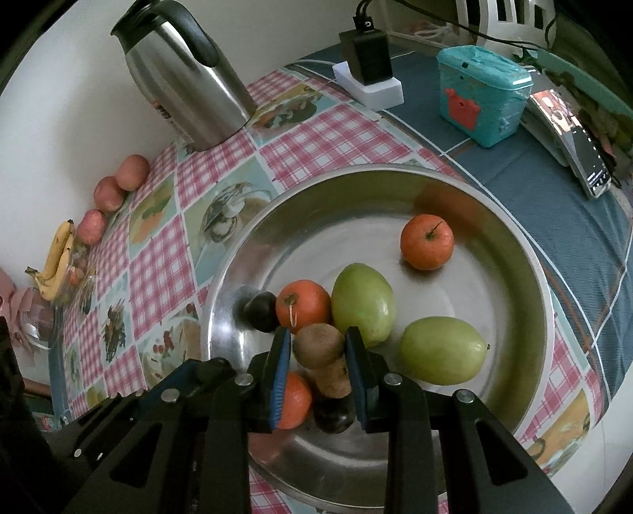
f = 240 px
Input: Point [198, 191] is it farther from camera than the dark plum @ [332, 414]?
Output: Yep
Input: The brown kiwi @ [318, 345] is it farther from camera than point [234, 354]?
Output: Nope
Input: The orange @ [294, 399] is it farther from camera than point [202, 78]?
Output: Nope
Input: Which is the more distant of point [242, 316] and point [309, 365]?
Output: Point [242, 316]
Input: Depth reading at the green mango @ [364, 302] in inches?
Output: 5.1 inches
Input: I want to know how far point [261, 471] is from the camera. Use inches.
Output: 4.4 inches
